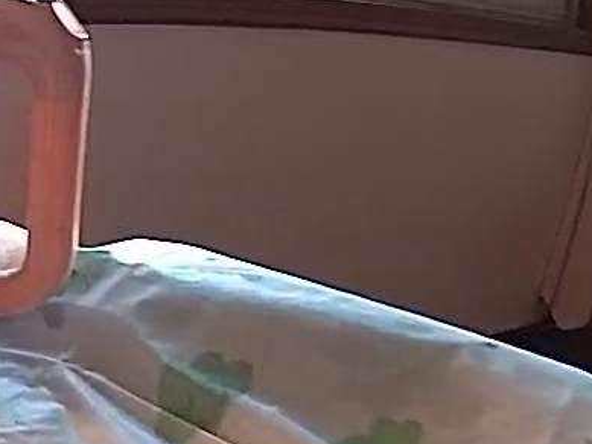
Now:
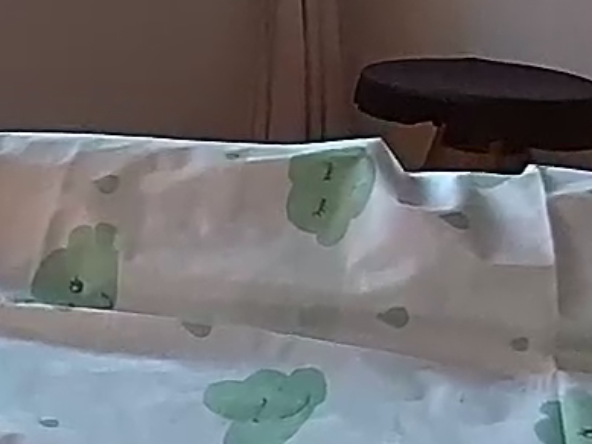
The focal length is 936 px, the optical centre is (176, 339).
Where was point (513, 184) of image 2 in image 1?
out of view
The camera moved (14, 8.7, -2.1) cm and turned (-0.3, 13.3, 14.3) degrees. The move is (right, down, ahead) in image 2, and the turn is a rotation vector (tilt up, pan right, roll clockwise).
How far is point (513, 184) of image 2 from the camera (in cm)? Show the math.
In image 1: out of view, so can't triangulate
Estimated depth ~ 42.1 cm
